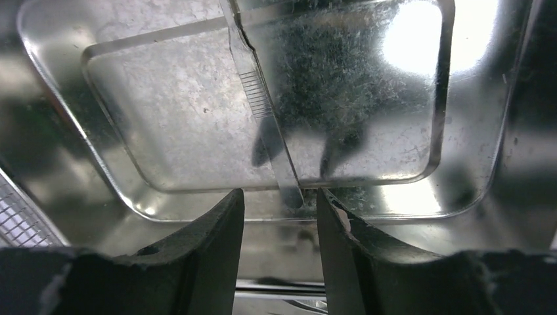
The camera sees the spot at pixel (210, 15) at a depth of 123 millimeters.
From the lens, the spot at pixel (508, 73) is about 117 millimeters away.
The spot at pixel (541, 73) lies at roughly 112 millimeters from the camera.
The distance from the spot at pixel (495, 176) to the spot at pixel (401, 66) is 76 millimeters.
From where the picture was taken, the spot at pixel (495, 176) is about 141 millimeters away.
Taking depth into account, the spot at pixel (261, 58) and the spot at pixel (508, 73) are 105 millimeters apart.
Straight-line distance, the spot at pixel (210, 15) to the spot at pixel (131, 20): 40 millimeters.
